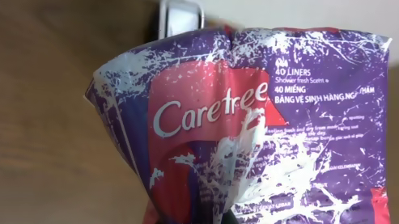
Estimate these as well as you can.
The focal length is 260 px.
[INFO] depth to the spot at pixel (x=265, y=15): 62.7 cm
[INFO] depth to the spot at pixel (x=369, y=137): 9.8 cm
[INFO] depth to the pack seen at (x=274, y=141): 8.7 cm
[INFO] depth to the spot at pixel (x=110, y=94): 7.2 cm
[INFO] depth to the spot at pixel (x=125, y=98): 7.1 cm
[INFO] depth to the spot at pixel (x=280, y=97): 8.6 cm
